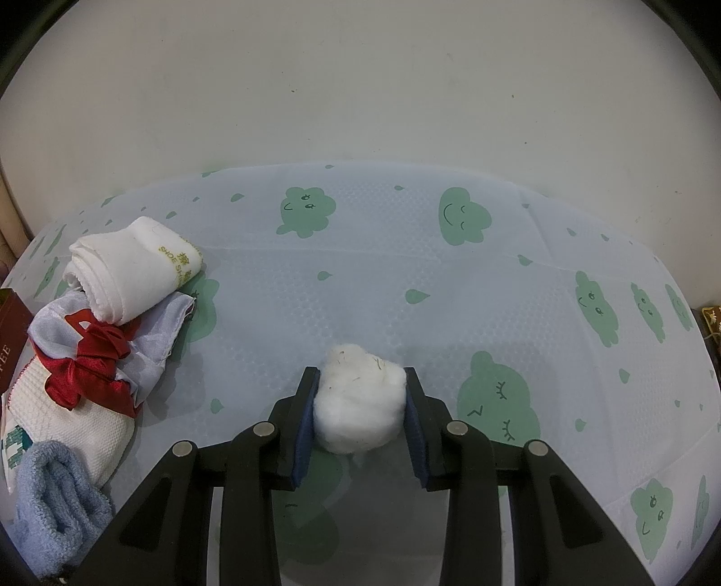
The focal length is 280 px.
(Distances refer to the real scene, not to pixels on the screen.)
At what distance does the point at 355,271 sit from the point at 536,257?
0.14 m

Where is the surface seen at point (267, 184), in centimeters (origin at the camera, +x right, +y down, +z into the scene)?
(-8.7, -11.9, 24.1)

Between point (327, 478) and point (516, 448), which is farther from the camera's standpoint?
point (327, 478)

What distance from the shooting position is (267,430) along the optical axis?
0.253ft

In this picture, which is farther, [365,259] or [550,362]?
[365,259]

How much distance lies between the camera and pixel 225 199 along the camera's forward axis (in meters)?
0.23

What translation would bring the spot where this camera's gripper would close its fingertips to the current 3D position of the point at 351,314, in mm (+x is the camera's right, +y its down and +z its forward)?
(-5, -32, 23)

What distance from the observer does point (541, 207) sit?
0.23 metres

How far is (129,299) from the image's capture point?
0.11 metres

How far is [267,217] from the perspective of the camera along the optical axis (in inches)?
8.16

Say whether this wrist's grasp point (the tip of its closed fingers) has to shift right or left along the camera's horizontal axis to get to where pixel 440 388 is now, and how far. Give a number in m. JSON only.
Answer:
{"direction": "right", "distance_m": 0.039}

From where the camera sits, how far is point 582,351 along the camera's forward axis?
134 mm

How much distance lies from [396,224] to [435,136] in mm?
114

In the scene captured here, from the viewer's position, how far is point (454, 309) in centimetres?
15.4

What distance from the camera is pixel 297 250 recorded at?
7.24 inches

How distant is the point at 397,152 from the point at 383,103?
0.175 ft

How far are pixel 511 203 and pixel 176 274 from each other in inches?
10.98

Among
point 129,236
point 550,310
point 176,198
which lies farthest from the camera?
point 176,198

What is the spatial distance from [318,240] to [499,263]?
0.424 ft

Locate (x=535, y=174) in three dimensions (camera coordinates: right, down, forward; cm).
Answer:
(18.9, -14.1, 22.7)

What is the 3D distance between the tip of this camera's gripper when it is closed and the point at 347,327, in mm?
32

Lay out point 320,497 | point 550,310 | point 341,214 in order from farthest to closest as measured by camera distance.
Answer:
point 341,214, point 550,310, point 320,497

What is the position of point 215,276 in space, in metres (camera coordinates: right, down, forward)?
(-0.096, -0.021, 0.171)

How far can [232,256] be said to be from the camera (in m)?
0.18

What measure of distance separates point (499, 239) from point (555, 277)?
54 mm

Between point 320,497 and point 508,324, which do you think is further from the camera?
point 508,324

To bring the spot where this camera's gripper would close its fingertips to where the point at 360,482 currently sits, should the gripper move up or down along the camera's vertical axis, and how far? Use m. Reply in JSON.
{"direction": "down", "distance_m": 0.038}
